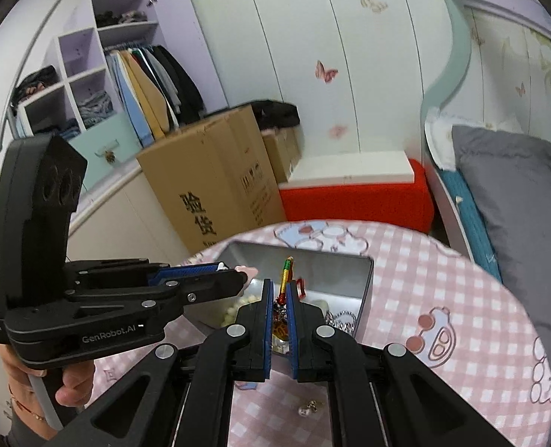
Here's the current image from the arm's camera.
How far into the scene is the open silver tin box @ (338, 263), counting from the camera? In mm, please.
188
How far does the spot at (203, 351) sit from the small silver earring @ (310, 408)? In mm, please.
140
distance camera the small silver earring @ (310, 408)
In mm, please.
140
How far do you reckon the open silver tin box @ (338, 263) is from the spot at (268, 93)? In mm, please.
1275
Find the distance between the spot at (436, 166) and the spot at (246, 385). In mm, please.
1132
I need to know: is the spot at (268, 93) nearer the camera than the spot at (178, 332) is?
No
